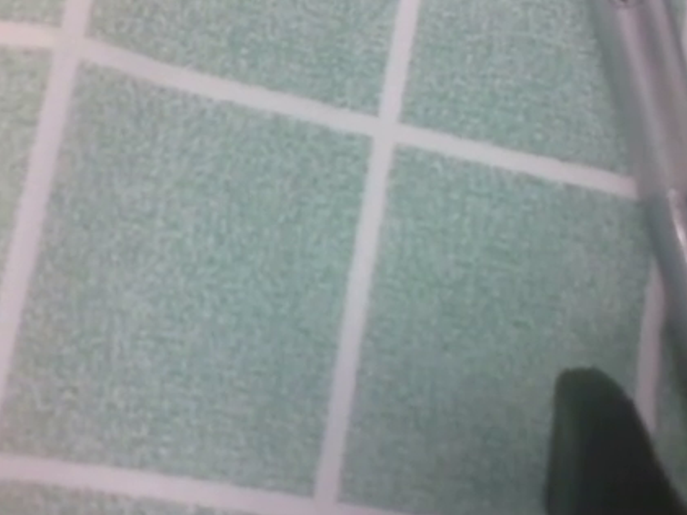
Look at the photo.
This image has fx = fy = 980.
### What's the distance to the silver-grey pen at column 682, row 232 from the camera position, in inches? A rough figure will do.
About 5 in.

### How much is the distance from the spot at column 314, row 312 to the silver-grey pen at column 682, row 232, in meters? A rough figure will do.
About 0.05 m.

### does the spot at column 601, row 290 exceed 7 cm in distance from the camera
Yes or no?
Yes.

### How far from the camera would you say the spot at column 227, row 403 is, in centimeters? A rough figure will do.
About 12 cm.

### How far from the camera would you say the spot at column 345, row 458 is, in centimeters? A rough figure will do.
About 12 cm.

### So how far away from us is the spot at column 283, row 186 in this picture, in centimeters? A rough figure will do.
About 12 cm.

